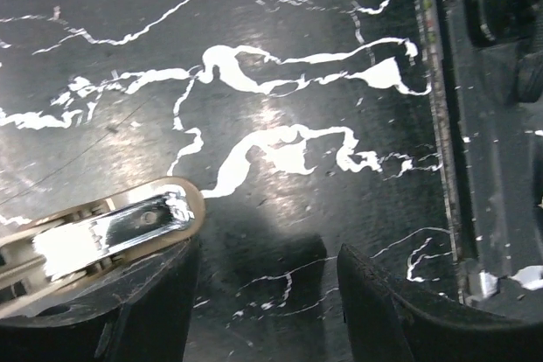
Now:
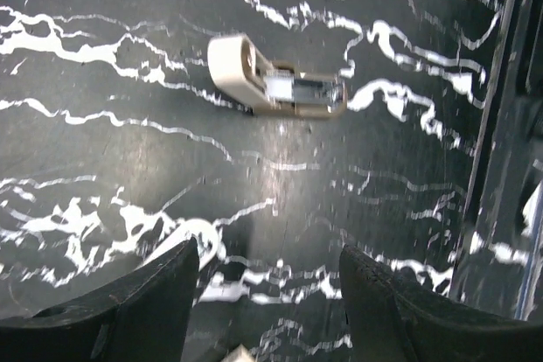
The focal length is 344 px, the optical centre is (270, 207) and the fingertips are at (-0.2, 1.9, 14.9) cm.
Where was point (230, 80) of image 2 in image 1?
out of view
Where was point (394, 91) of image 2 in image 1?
[278, 140]
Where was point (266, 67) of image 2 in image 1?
[28, 236]
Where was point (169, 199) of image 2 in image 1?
out of view
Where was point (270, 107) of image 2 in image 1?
[70, 285]
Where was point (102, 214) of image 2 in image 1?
out of view
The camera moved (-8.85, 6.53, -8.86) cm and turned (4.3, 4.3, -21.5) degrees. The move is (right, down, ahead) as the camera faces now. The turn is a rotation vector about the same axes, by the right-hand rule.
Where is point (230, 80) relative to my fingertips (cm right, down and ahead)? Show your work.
In image 1: out of view, so can't triangulate
Depth by eye ≈ 15.5 cm
Right of the camera = (x - centre x) × depth / focal length = (230 - 270) × 15.5 / 344 = -1.8 cm
Down from the camera = (y - centre y) × depth / focal length = (80 - 207) × 15.5 / 344 = -5.7 cm
From the fingertips = (right, down, depth) - fingertips = (-1.8, -5.7, 15.5) - (-0.2, 1.9, 14.9) = (-1.6, -7.6, 0.6) cm
Is that point where the fingertips would close? no
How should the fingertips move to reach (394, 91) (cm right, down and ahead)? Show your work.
In image 1: (278, 140)
Lens distortion: small
Without the rotation = (278, 140) rotated by (-4.3, -4.3, 21.5) degrees = (272, 169)
Disparity in x = 272 - 394 = -122 px
Pixels from centre = 272 - 270 = 2 px
Depth = (focal length × move right - pixels from centre × move ahead) / disparity = (344 × (-8.85) - 2 × (-8.86)) / (-122) = (-3044.4 - (-17.72)) / (-122) = -3026.68 / (-122) = 24.8 cm
Right of the camera = (x - centre x) × depth / focal length = (394 - 270) × 24.8 / 344 = 8.9 cm
Down from the camera = (y - centre y) × depth / focal length = (91 - 207) × 24.8 / 344 = -8.4 cm
From the fingertips = (right, down, depth) - fingertips = (8.9, -8.4, 24.8) - (-0.2, 1.9, 14.9) = (9.1, -10.3, 9.9) cm
Is that point where the fingertips would close? no
